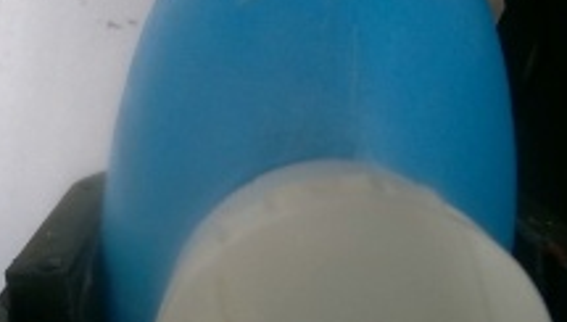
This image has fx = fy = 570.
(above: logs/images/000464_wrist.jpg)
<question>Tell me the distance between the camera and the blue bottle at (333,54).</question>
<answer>Roughly 68 mm</answer>
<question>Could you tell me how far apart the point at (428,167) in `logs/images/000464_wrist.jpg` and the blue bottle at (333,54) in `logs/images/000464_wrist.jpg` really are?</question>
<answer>Roughly 17 mm</answer>
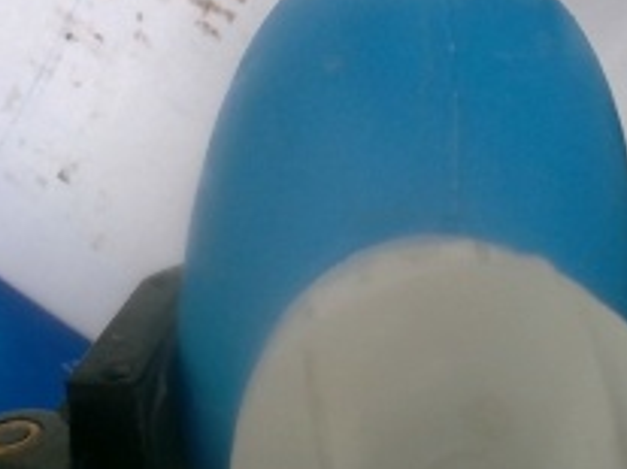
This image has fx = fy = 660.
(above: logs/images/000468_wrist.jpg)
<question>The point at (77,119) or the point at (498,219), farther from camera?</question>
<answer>The point at (77,119)</answer>
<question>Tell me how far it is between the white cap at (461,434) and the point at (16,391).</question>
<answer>Roughly 314 mm</answer>
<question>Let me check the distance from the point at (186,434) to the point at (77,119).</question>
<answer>Roughly 324 mm</answer>
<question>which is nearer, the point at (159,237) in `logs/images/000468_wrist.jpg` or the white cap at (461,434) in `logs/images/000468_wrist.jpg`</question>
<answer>The white cap at (461,434) in `logs/images/000468_wrist.jpg`</answer>
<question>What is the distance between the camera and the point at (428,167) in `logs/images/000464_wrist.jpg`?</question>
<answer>Roughly 68 mm</answer>
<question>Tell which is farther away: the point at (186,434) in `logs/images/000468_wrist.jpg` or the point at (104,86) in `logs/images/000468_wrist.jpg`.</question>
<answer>The point at (104,86) in `logs/images/000468_wrist.jpg`</answer>
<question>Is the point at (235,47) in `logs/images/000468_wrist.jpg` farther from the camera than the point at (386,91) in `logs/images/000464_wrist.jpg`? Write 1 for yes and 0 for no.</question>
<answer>1</answer>
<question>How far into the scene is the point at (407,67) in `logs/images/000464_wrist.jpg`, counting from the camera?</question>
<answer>Roughly 69 mm</answer>
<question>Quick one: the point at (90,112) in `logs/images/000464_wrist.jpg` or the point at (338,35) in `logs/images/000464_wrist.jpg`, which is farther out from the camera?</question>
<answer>The point at (90,112) in `logs/images/000464_wrist.jpg`</answer>
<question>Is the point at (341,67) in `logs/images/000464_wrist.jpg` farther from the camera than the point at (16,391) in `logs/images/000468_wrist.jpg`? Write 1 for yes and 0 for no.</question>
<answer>0</answer>
